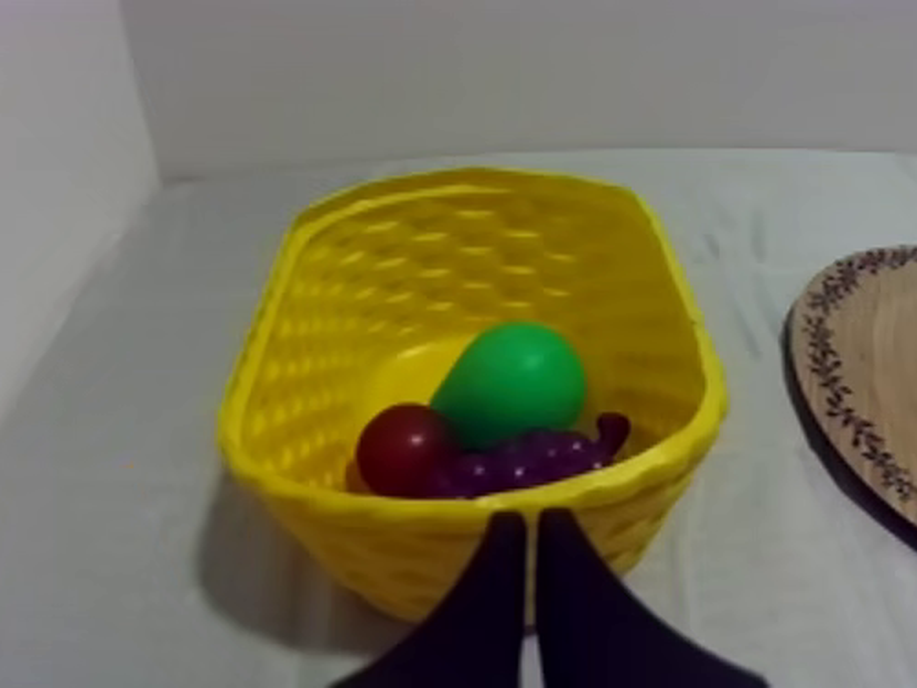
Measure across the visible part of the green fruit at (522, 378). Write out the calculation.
Physical span ≈ 7.5 cm
Edges: (430, 403), (581, 364)
Span in the image = √((581 − 430)² + (403 − 364)²) = 156 px
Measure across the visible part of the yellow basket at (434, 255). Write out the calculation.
Physical span ≈ 19.0 cm
Edges: (222, 441), (704, 329)
Span in the image = √((704 − 222)² + (441 − 329)²) = 495 px
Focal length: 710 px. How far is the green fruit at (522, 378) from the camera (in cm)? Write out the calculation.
Distance = focal length × physical span ÷ span in the image = 710 × 7.5 ÷ 156 = 34.1 cm
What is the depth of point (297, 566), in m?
0.319
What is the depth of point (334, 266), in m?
0.380
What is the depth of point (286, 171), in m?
0.660
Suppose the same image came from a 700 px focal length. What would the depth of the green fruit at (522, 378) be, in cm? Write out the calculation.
Distance = focal length × physical span ÷ span in the image = 700 × 7.5 ÷ 156 = 33.7 cm
